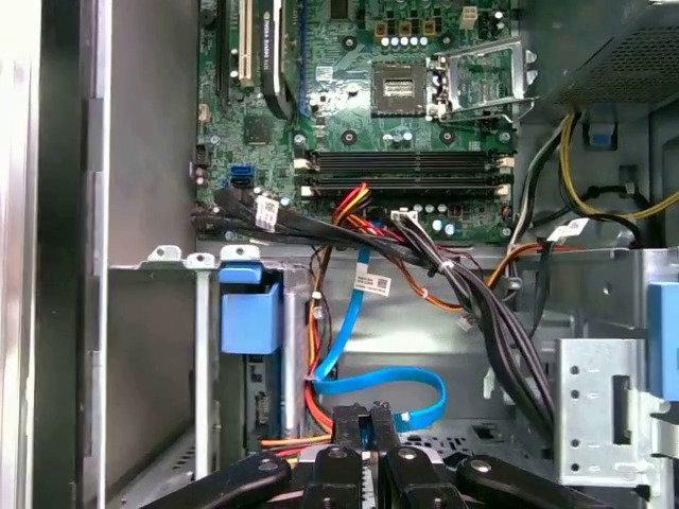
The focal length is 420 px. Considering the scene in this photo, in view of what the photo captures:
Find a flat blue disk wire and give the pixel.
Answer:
(395, 374)

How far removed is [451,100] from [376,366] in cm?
21.3

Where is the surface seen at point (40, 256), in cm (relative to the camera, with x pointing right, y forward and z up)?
(-12.3, 17.3, 0.1)

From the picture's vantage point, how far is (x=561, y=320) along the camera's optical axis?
24.1 centimetres

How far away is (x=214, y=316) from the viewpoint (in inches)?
7.48

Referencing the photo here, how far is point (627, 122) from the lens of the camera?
322 mm

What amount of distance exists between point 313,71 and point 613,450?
0.305m

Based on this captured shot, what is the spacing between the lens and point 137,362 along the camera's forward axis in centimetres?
24.7

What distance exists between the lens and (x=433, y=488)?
0.307ft

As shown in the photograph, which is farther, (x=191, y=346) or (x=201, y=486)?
(x=191, y=346)

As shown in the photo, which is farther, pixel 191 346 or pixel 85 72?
pixel 191 346

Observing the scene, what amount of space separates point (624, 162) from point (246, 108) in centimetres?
29.7

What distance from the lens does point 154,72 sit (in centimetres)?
26.9

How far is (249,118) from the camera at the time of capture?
12.94 inches

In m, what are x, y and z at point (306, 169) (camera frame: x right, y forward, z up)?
(-0.023, 0.311, 0.066)

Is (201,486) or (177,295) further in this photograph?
(177,295)

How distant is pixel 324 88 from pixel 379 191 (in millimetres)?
98

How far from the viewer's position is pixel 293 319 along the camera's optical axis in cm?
19.5
